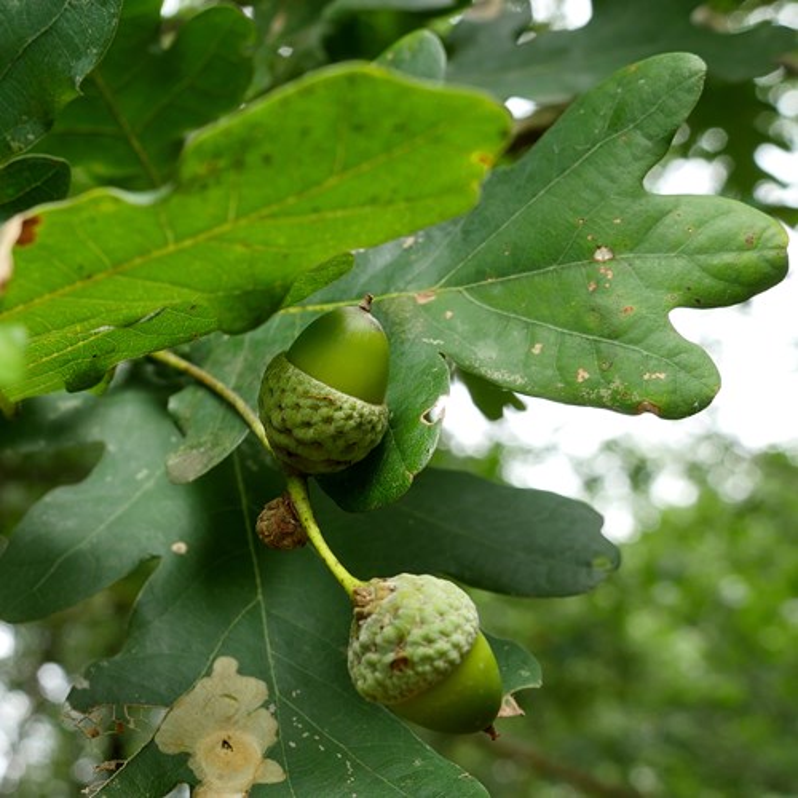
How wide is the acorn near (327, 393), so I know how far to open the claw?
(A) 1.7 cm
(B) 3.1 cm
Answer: (A) 1.7 cm
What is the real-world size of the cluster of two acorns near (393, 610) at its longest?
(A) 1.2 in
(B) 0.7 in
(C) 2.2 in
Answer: (C) 2.2 in
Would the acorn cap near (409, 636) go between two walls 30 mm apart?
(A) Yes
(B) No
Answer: (A) Yes
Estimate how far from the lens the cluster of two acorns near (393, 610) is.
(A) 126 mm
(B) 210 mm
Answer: (B) 210 mm
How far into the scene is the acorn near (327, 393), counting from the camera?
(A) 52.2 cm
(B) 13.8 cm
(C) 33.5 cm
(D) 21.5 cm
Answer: (D) 21.5 cm
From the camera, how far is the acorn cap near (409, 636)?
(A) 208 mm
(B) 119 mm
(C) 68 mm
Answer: (A) 208 mm
